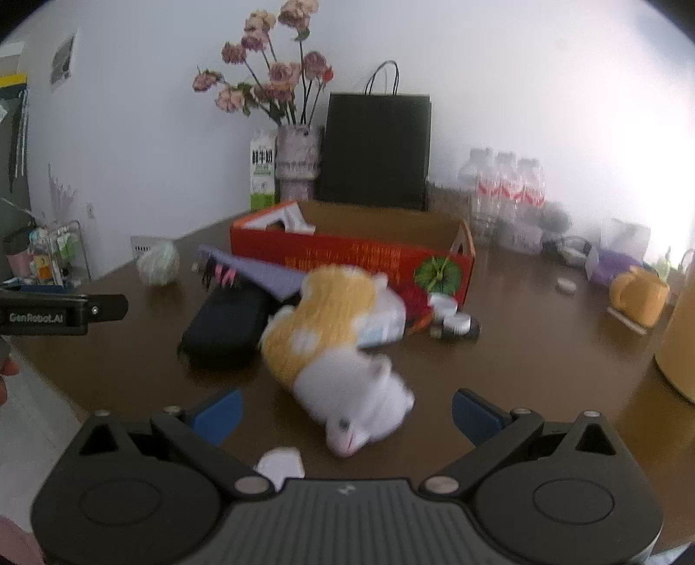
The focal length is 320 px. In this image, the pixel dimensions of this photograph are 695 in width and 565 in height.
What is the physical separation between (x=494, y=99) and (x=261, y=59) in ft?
2.251

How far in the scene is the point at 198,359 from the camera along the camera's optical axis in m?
0.276

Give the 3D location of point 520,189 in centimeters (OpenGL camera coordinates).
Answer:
(42.9, 31.0, -68.0)

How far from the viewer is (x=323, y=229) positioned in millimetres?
630

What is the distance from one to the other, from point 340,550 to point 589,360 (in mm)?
392

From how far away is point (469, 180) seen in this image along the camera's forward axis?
0.739m

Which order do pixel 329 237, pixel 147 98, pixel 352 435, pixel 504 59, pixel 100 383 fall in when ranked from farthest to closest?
pixel 147 98, pixel 504 59, pixel 329 237, pixel 100 383, pixel 352 435

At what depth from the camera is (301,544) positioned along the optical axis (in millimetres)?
41

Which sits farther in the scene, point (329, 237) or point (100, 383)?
point (329, 237)

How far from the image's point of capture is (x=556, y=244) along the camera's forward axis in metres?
0.687

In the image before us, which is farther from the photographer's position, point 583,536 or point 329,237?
point 329,237

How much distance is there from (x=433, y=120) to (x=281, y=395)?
0.779m

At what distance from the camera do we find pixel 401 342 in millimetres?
325

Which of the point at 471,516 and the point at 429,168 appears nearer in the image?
the point at 471,516

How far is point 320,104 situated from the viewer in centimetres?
76.1

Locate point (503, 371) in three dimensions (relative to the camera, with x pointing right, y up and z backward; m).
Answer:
(0.153, -0.057, -0.288)

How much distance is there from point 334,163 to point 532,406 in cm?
69.9

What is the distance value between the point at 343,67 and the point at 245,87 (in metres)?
0.272

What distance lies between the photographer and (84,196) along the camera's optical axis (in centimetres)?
121.3

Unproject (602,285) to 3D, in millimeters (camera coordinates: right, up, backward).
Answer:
(530, 58, -516)

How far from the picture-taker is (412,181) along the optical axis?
2.287ft

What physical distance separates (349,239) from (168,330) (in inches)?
9.41

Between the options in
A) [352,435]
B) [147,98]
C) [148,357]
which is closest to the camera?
[352,435]
